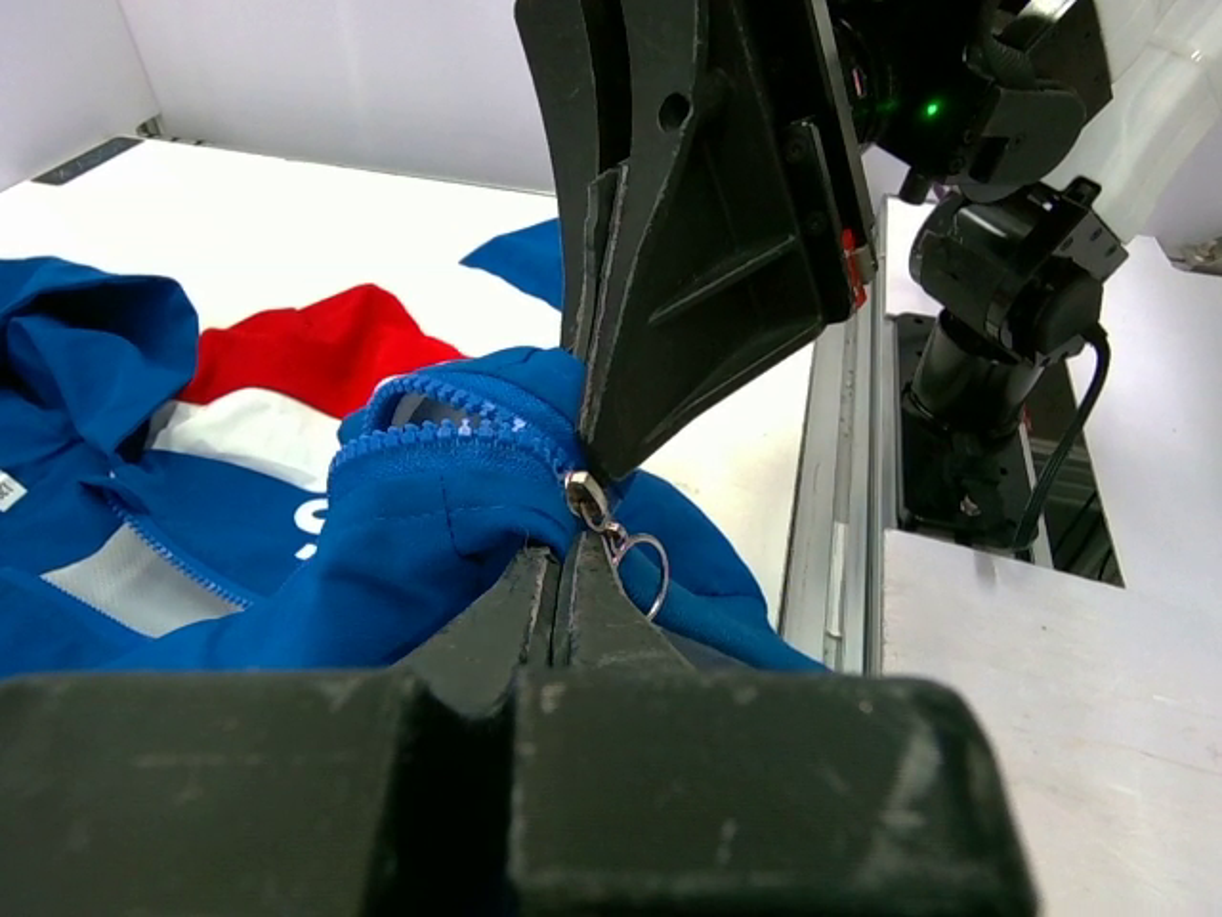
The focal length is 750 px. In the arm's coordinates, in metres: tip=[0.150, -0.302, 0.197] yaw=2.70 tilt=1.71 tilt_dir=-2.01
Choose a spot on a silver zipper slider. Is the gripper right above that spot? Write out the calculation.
Silver zipper slider: at (589, 501)
Spot straight below the gripper: (569, 550)
Gap right in the image ≈ 0.003 m
Gap up in the image ≈ 0.007 m
Image right, in the arm's axes = (cos(yaw), sin(yaw)) = (cos(2.70), sin(2.70)) = (-0.904, 0.427)
Image up, in the arm's axes = (-sin(yaw), cos(yaw)) = (-0.427, -0.904)
Move = gap right · image right + gap up · image up = 0.003 · (-0.904, 0.427) + 0.007 · (-0.427, -0.904) = (-0.006, -0.005) m
Target = tip + move = (0.150, -0.302) + (-0.006, -0.005) = (0.144, -0.307) m
Distance to move = √((-0.006)² + (-0.005)²) = 0.008 m
Lined up (within 0.02 m)? 0.008 < 0.02, so yes
